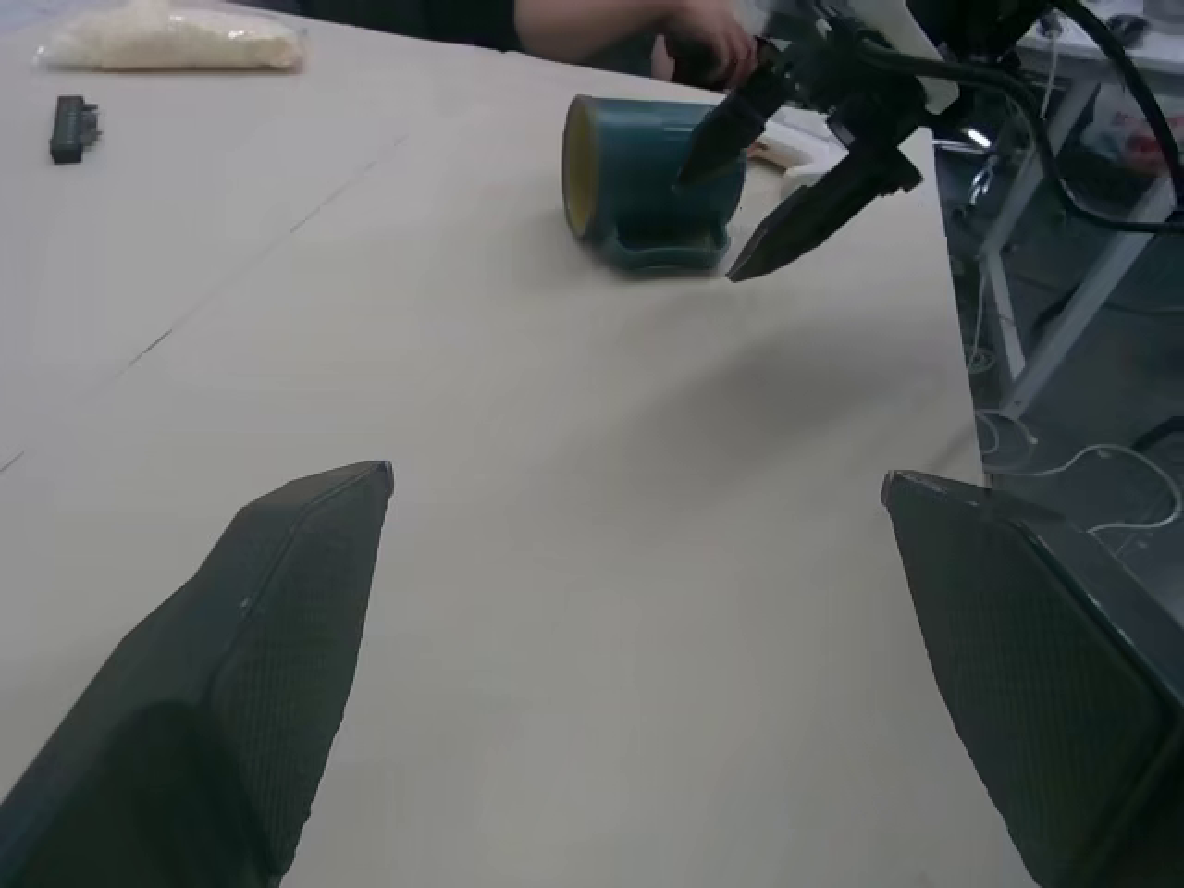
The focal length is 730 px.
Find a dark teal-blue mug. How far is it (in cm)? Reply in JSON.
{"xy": [626, 147], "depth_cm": 41.7}
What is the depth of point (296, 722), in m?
0.070
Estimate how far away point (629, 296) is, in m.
0.442
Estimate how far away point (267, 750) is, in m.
0.064
